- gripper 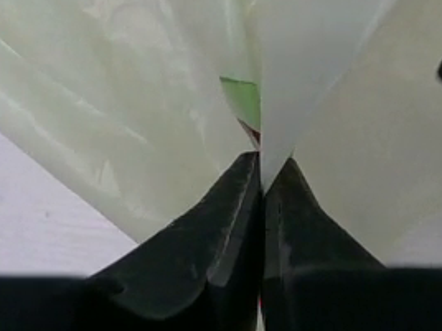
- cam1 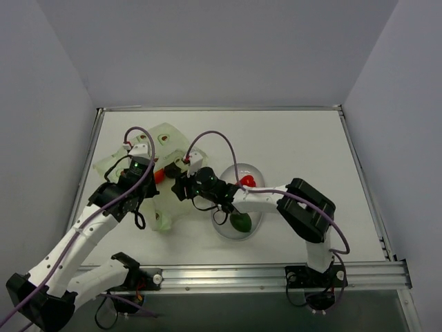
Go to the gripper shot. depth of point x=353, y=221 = 32.1 cm
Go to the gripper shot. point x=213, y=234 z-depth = 9.7 cm
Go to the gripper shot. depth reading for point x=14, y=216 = 33.5 cm
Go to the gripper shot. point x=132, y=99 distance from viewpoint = 31.2 cm
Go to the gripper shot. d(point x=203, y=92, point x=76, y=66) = 6.4 cm
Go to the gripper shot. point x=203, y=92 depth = 30.6 cm
